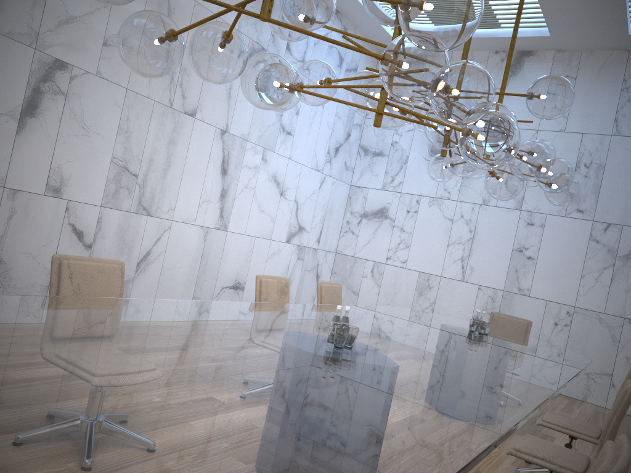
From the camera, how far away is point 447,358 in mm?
3406

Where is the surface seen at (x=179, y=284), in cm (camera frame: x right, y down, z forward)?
(-169, 60, 677)

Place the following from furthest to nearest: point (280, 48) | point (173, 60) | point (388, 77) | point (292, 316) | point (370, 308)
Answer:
point (280, 48)
point (370, 308)
point (292, 316)
point (173, 60)
point (388, 77)

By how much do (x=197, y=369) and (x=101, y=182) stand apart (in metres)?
4.20

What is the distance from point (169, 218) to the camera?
645cm

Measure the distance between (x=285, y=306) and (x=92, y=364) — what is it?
250cm

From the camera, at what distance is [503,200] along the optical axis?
4122 mm

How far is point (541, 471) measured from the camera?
403 cm

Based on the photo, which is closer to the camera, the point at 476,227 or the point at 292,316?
the point at 292,316

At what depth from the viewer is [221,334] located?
8.62 feet

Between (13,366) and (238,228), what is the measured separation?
5.97 meters

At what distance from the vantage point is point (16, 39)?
15.3ft

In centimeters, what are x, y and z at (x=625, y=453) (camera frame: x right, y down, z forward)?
(83, 58, 146)

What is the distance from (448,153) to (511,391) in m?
2.15

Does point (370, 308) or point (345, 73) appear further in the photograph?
point (345, 73)

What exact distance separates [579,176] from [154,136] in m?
5.93

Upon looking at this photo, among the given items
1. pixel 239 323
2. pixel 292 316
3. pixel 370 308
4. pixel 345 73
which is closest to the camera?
pixel 239 323

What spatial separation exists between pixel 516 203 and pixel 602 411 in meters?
3.12

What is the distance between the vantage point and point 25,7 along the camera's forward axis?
4.69m

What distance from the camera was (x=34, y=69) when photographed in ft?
15.9

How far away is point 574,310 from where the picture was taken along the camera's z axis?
25.5ft

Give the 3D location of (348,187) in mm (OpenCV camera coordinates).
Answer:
(594, -883, 9849)

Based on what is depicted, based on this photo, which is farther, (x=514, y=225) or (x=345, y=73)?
(x=345, y=73)
